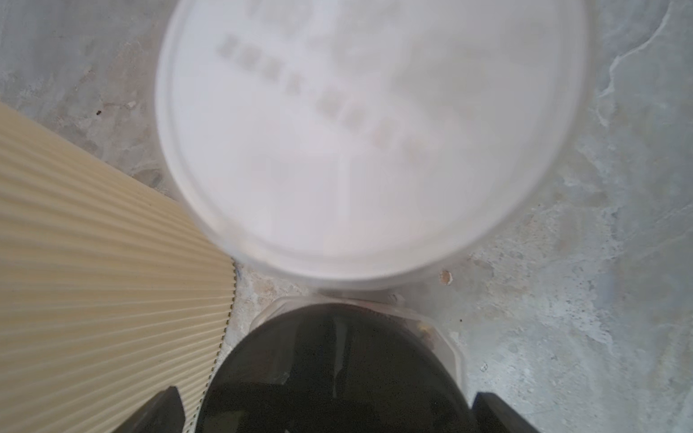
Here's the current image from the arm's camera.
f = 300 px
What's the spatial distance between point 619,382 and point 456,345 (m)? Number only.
0.086
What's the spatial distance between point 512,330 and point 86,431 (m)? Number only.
0.214
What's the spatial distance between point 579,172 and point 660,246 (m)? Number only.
0.056
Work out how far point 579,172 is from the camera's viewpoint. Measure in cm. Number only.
20.1
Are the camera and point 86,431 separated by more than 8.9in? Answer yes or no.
no
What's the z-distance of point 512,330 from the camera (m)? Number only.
0.186
